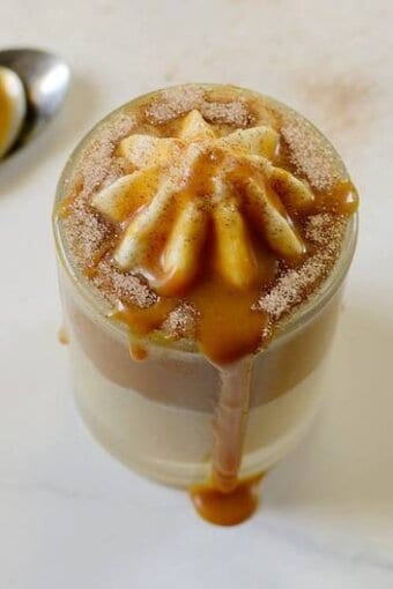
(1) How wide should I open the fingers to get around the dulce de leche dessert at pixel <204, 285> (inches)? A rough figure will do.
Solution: 3 inches
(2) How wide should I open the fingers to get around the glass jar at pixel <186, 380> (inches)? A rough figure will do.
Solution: 3 inches
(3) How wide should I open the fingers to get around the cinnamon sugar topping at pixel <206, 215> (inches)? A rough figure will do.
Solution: 3 inches
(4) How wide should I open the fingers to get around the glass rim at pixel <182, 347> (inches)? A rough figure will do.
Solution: 3 inches
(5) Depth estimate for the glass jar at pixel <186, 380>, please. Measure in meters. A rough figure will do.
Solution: 0.45 meters
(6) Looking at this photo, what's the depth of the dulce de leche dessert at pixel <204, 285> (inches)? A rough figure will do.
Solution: 17 inches
